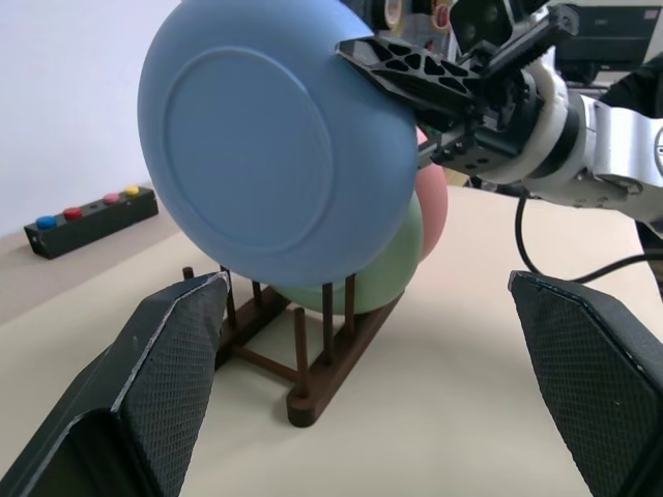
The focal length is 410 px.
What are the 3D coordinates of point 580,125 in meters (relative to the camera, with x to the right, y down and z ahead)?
(0.141, -0.072, 0.229)

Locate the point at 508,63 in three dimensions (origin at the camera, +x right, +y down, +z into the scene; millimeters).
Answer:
(86, -93, 197)

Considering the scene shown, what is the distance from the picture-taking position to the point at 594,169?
23.0 cm

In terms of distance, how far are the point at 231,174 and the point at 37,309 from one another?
0.334 meters

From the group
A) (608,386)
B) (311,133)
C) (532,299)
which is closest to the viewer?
(608,386)

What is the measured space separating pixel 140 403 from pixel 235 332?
31.5 centimetres

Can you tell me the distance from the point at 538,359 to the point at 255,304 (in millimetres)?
339

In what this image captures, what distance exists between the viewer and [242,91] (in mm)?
205

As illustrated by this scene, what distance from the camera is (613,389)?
0.065 m

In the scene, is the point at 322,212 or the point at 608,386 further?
the point at 322,212

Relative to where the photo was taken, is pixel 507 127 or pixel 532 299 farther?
pixel 507 127

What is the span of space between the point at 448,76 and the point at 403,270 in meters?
0.170

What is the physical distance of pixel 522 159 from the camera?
22.5cm

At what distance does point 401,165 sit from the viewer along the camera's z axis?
0.208 m

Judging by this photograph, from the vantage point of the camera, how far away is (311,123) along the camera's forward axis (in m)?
0.198

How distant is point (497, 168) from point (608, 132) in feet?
0.212

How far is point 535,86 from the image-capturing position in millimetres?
218

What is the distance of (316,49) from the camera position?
0.187 meters

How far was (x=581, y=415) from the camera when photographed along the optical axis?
0.073m

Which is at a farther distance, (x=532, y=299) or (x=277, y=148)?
(x=277, y=148)

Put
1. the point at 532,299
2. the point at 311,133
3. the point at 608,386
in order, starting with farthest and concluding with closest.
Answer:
the point at 311,133
the point at 532,299
the point at 608,386

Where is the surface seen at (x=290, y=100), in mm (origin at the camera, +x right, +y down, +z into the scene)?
(-20, -73, 197)

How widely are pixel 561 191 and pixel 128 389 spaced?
26.0 cm
